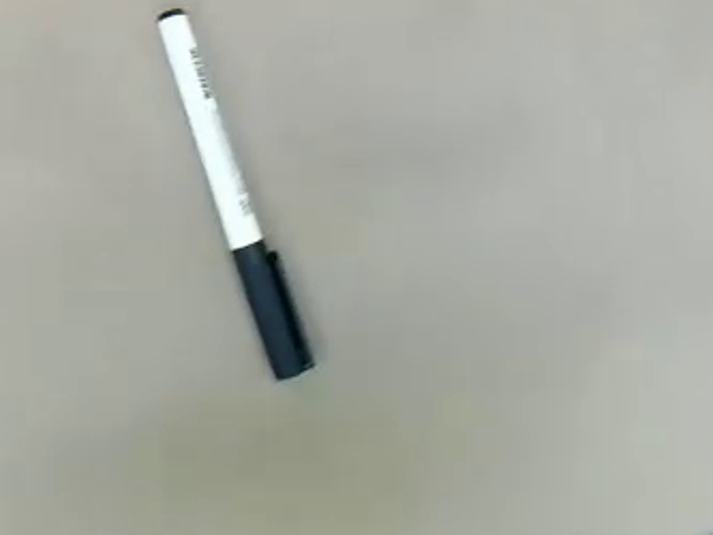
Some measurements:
distance camera the marker at (x=232, y=200)
Roughly is fine.
=> 271 mm.
What depth would a depth sensor at the camera report for pixel (x=360, y=270)? Roughly is fine.
=> 281 mm.
Pixel (x=469, y=339) is how far from pixel (x=367, y=142)? Roughly is fine.
=> 81 mm.
Would pixel (x=367, y=142) be more than 400 mm from the camera in this shot? True or false?
=> False.
Determine the distance from the marker at (x=232, y=200) to pixel (x=356, y=499). Roughly is fine.
=> 124 mm.
